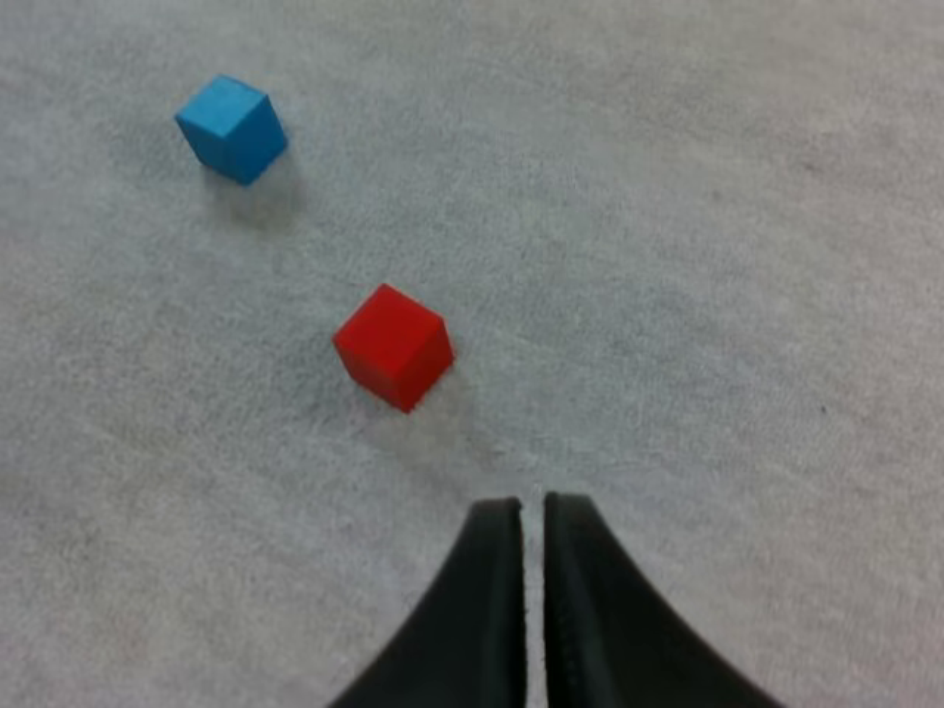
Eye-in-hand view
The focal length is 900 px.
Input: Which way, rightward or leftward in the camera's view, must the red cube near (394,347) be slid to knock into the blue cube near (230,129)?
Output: Leftward
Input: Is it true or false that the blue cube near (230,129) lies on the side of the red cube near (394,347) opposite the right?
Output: True
